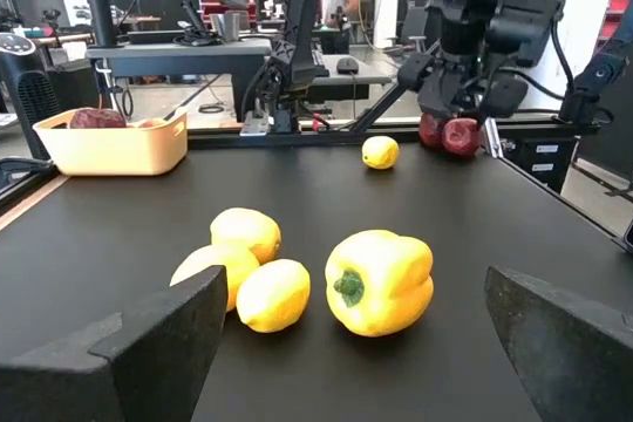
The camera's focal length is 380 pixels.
Locate a yellow pepper with one point. Don't guess: give 'null' if it isn't shown.
=> 380,281
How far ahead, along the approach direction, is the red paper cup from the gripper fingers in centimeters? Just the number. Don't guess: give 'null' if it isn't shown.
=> null
